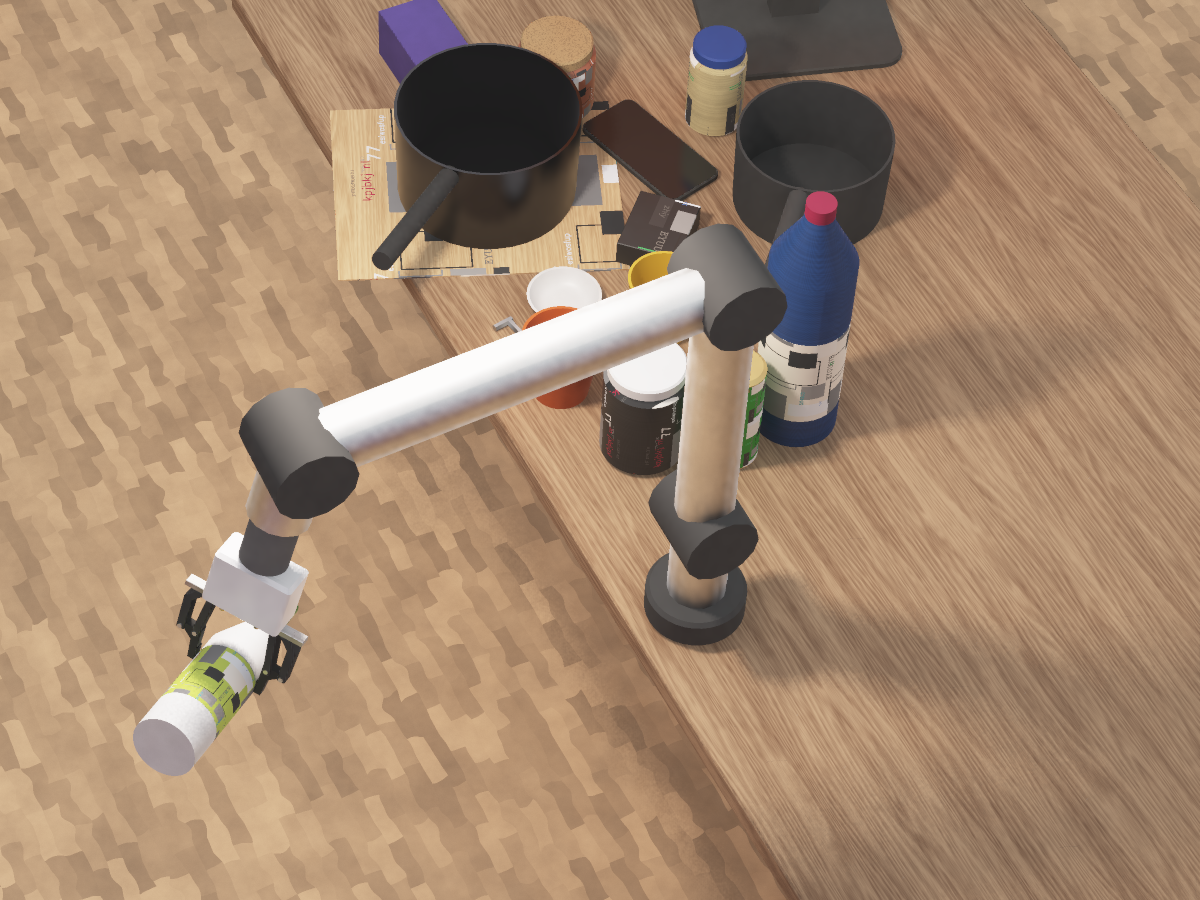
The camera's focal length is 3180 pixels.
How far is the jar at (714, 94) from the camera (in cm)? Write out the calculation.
Real size: about 12.4 cm
Endpoints: (710, 135), (721, 26)
Apparent size = sqrt((721 - 710)^2 + (135 - 26)^2) = 110 px
Distance from the camera = focal length * real size / apparent size = 3180 * 12.4 / 110 = 358.5 cm
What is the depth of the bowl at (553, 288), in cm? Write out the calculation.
Real size: about 7.6 cm
Endpoints: (527, 290), (599, 285)
Apparent size = sqrt((599 - 527)^2 + (290 - 285)^2) = 72 px
Distance from the camera = focal length * real size / apparent size = 3180 * 7.6 / 72 = 335.7 cm
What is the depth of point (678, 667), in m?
3.051
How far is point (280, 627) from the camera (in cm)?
275.3
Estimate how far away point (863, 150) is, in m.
3.478
